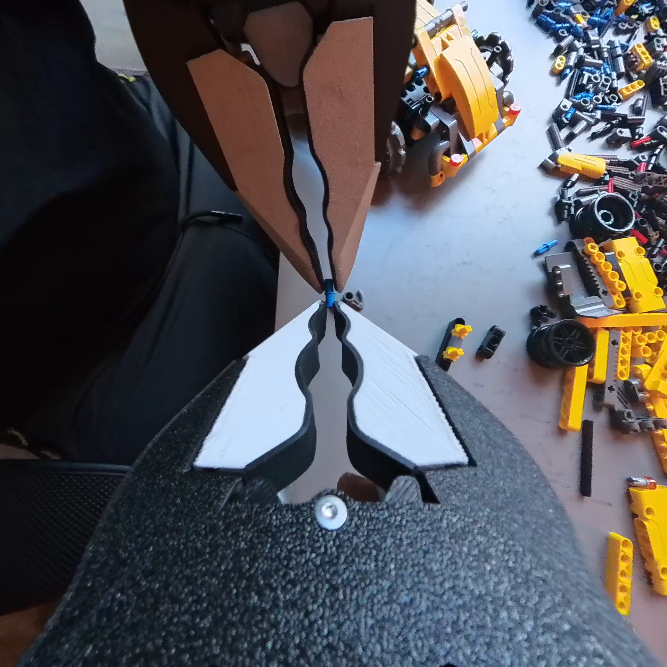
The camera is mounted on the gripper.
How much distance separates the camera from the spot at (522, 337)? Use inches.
about 7.7in

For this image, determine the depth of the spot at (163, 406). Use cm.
about 24.8cm

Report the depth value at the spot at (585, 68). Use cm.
about 24.0cm

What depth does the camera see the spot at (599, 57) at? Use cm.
about 24.4cm

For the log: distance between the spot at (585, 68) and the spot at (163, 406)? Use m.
about 0.469m

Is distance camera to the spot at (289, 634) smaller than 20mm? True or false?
false

